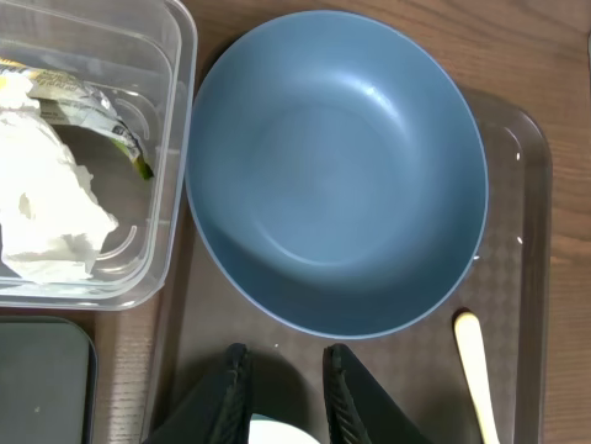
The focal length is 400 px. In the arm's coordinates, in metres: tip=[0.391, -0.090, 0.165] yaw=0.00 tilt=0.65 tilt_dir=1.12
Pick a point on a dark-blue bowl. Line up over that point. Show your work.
Dark-blue bowl: pixel (337, 165)
Spot straight below the gripper: (197, 305)
Offset right in the image ≈ 0.096 m
Offset up in the image ≈ 0.099 m
Image right, in the arm's axes = (cos(yaw), sin(yaw)) = (cos(0.00), sin(0.00)) = (1.000, 0.000)
Image up, in the arm's axes = (-sin(yaw), cos(yaw)) = (0.000, 1.000)
Move = offset right × image right + offset up × image up = 0.096 × (1.000, 0.000) + 0.099 × (0.000, 1.000) = (0.096, 0.099) m
Target = tip + move = (0.391, -0.090) + (0.096, 0.099) = (0.487, 0.009) m
Length of the move = √(0.096² + 0.099²) = 0.138 m
Lined up already (within 0.02 m)? 0.138 ≥ 0.02, so no
